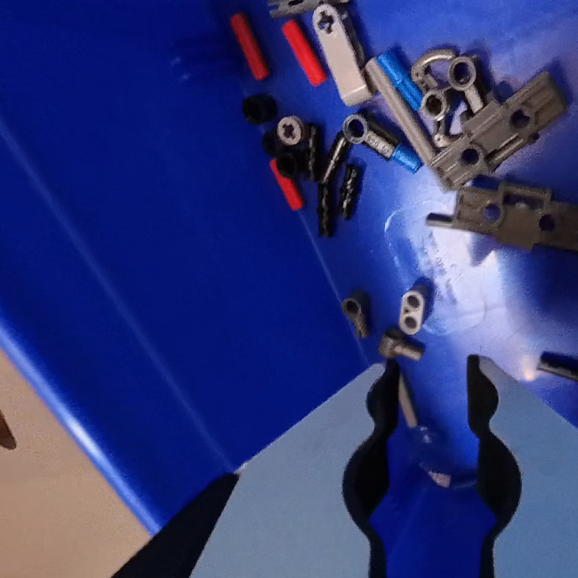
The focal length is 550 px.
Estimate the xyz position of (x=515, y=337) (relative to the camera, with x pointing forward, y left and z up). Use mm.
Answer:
(177, -77, -16)

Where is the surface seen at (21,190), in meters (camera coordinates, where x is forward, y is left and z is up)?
(0.139, 0.050, 0.017)

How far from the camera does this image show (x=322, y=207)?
19.2 centimetres

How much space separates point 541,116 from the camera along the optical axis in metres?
0.15

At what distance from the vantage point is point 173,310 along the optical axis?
0.16 m

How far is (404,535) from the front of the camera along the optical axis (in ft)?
0.66

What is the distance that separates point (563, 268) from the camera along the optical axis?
16.2 cm

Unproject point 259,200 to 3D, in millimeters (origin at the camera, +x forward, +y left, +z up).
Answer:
(190, 5, 25)

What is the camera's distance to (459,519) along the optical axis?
19.5 centimetres

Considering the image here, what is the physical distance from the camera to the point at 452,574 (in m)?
0.17

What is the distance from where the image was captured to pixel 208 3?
19.0 cm

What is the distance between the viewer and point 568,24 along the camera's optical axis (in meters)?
0.14
